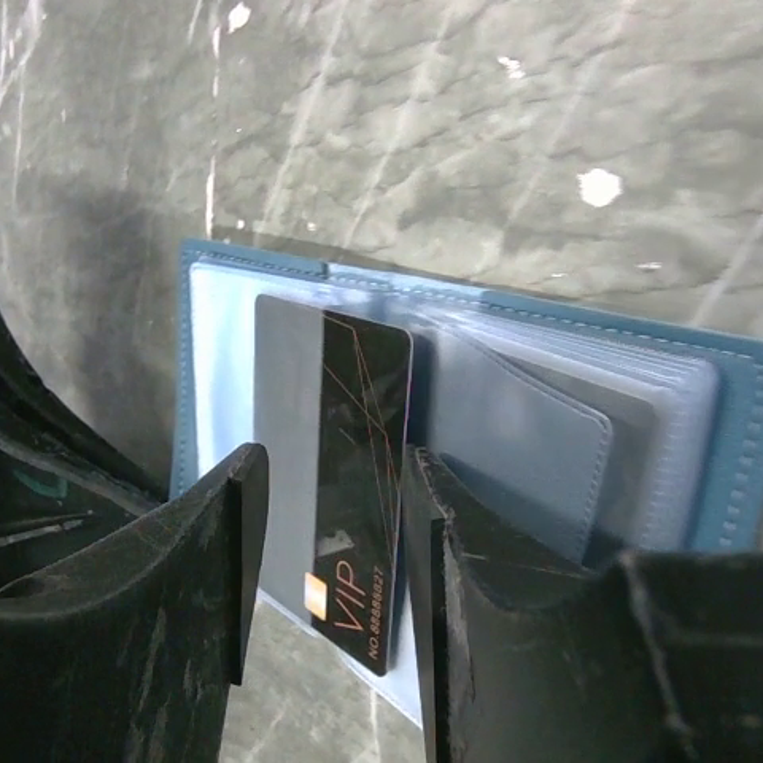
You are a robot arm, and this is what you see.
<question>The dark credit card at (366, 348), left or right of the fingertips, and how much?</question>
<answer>0.7 cm right</answer>
